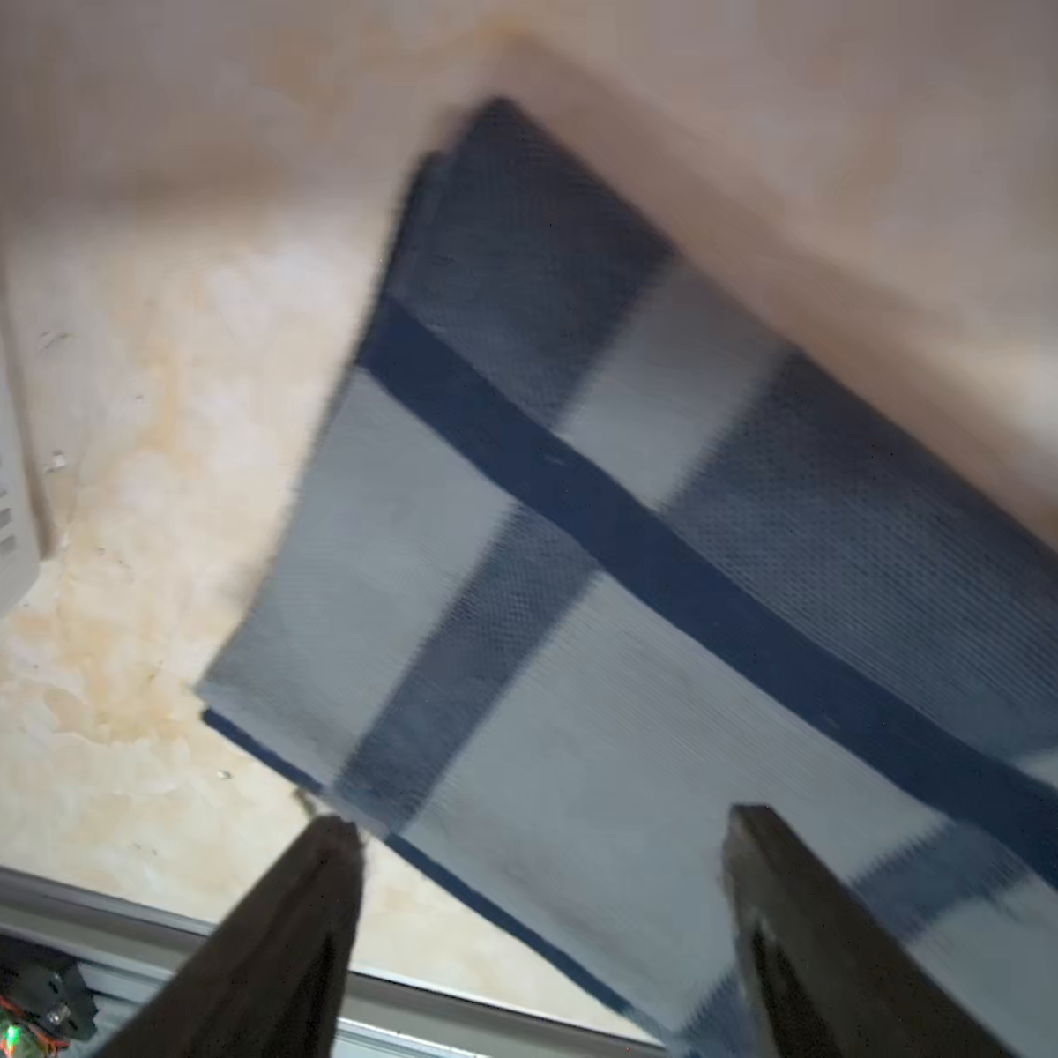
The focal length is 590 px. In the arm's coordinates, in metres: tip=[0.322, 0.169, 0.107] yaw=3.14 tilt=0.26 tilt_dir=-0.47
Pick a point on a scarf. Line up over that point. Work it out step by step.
Scarf: at (599, 595)
Where the gripper would land: (597, 609)
Error right in the picture ~ 0.000 m
Error up in the picture ~ 0.005 m
Picture right, in the arm's axes = (cos(yaw), sin(yaw)) = (cos(3.14), sin(3.14)) = (-1.000, 0.002)
Picture up, in the arm's axes = (-sin(yaw), cos(yaw)) = (-0.002, -1.000)
Move = error right * picture right + error up * picture up = 0.000 * (-1.000, 0.002) + 0.005 * (-0.002, -1.000) = (0.000, -0.005) m
Goal = tip + move = (0.322, 0.169) + (0.000, -0.005) = (0.322, 0.164) m
Distance to move = sqrt(0.000**2 + (-0.005)**2) = 0.005 m
Lined up to begin with (within 0.02 m)? 0.005 < 0.02, so yes
